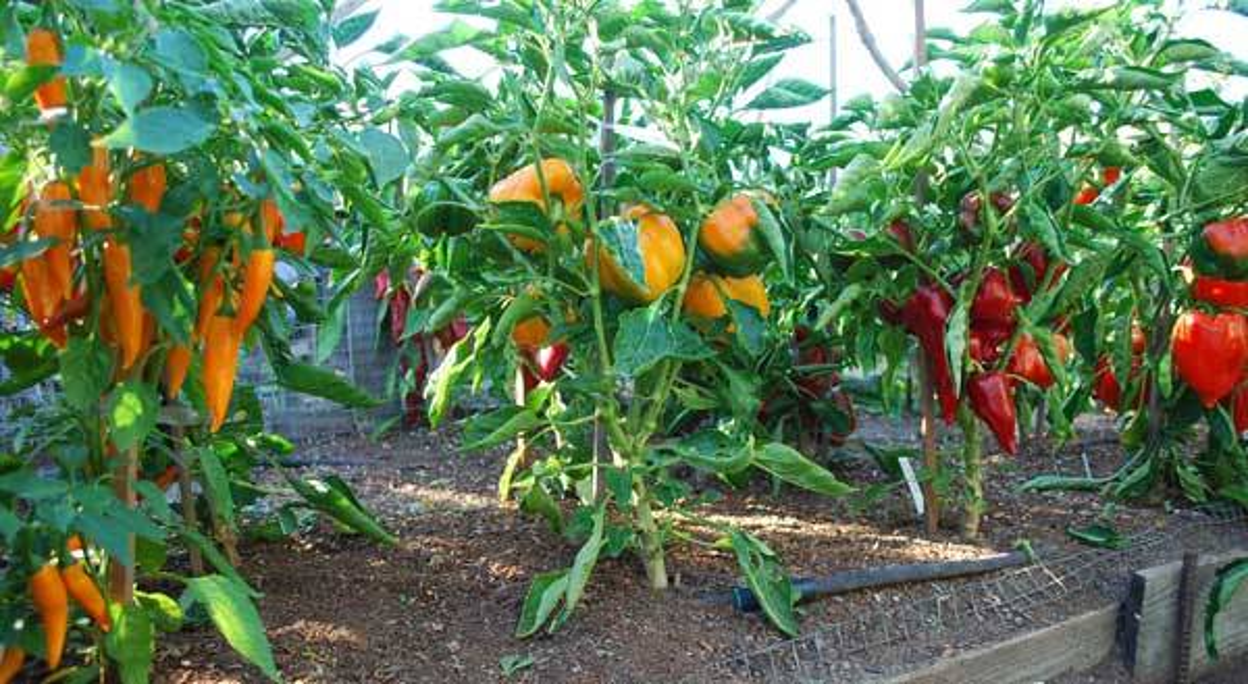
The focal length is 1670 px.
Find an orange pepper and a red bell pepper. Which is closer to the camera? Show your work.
Orange pepper: pixel (59, 233), depth ≈ 148.6 cm
Red bell pepper: pixel (932, 339), depth ≈ 215.4 cm
Comparison: 148.6 < 215.4
Closer to the camera: orange pepper
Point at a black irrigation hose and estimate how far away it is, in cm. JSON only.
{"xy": [882, 576], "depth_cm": 211.4}
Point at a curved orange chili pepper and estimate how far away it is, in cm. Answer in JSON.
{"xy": [221, 366], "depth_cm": 158.4}
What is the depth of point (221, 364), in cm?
158.4
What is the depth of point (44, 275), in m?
1.519
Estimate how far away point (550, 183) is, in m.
1.867
